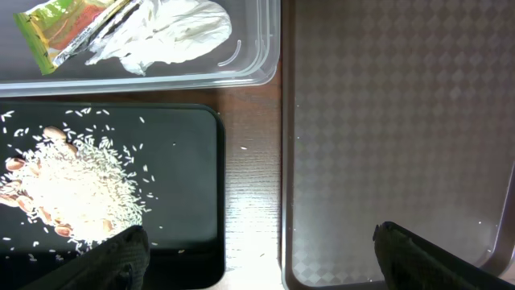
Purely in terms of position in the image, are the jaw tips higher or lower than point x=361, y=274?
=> higher
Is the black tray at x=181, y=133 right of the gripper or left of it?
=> left
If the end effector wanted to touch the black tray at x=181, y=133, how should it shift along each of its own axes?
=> left: 7.7 cm / down: 3.2 cm / forward: 16.9 cm
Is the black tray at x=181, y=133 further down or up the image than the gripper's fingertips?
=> up
